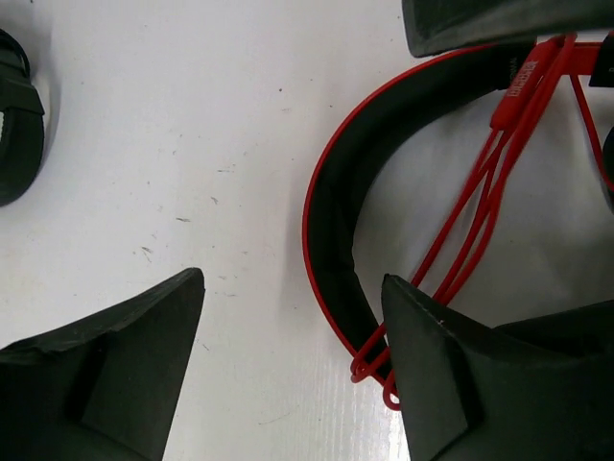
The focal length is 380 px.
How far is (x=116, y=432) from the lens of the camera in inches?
3.24

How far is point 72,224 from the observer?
0.975 feet

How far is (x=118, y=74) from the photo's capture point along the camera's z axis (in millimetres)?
293

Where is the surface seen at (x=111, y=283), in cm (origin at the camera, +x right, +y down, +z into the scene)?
(-14.4, 3.7, 27.6)

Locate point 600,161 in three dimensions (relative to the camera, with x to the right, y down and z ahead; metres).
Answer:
(0.134, -0.033, 0.170)

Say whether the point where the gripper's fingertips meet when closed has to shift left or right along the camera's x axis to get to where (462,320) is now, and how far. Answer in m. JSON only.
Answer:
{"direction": "right", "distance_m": 0.044}

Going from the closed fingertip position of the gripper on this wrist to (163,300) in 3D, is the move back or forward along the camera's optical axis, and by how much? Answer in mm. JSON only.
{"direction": "back", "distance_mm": 42}

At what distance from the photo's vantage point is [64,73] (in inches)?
12.45

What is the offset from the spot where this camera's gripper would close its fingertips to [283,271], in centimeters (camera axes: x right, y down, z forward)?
(-0.8, 0.6, 7.8)

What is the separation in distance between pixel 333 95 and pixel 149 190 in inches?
5.79

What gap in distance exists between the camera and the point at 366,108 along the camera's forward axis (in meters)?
0.18

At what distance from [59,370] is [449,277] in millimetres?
163

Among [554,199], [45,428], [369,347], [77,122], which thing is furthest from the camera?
[77,122]

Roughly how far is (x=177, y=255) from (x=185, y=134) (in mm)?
85

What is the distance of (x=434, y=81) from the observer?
17.3cm

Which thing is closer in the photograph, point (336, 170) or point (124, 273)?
point (336, 170)

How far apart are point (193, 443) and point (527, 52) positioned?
282mm

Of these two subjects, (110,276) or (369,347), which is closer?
(369,347)

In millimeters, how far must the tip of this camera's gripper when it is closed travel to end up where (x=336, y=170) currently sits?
60

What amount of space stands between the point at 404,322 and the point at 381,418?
113mm

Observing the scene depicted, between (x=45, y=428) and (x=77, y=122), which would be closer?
(x=45, y=428)

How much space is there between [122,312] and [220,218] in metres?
0.16

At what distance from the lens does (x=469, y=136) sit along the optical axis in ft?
0.64

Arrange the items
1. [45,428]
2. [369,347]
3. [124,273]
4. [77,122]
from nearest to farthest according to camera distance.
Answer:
[45,428] < [369,347] < [124,273] < [77,122]

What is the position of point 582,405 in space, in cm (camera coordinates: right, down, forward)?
(3.3, 2.1, 4.5)

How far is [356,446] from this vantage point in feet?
0.67

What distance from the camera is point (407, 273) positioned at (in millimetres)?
201
